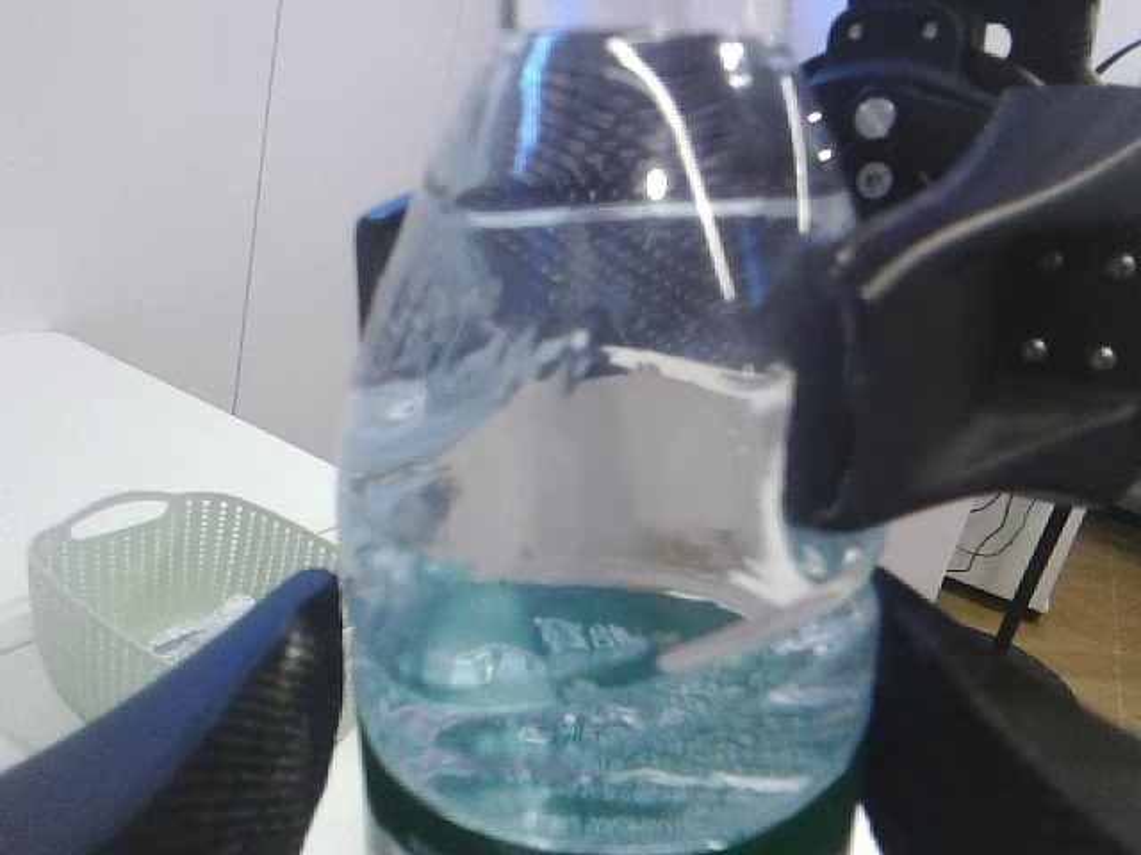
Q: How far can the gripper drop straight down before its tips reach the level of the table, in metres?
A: The drop is 0.334 meters.
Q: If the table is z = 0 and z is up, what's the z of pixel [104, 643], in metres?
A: It's 0.078 meters up.
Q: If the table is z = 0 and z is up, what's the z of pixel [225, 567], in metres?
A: Its height is 0.042 meters.
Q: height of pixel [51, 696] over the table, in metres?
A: Its height is 0.000 meters.
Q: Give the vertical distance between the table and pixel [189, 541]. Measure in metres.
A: It's 0.058 meters up.
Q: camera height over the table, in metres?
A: The camera is at 0.400 meters.
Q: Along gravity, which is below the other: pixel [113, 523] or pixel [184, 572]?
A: Pixel [184, 572] is lower.
